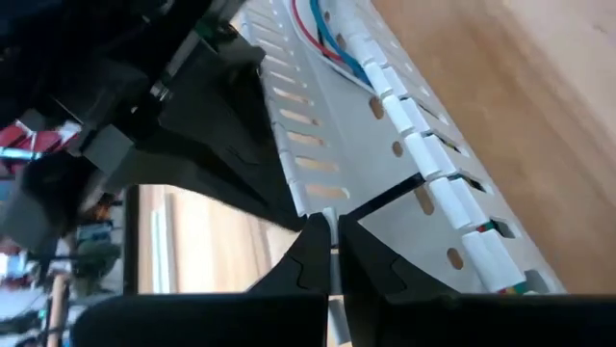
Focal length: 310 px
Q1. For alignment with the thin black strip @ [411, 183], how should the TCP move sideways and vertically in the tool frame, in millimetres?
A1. right by 32 mm and up by 8 mm

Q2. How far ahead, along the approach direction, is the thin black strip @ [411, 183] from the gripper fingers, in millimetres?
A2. 25 mm

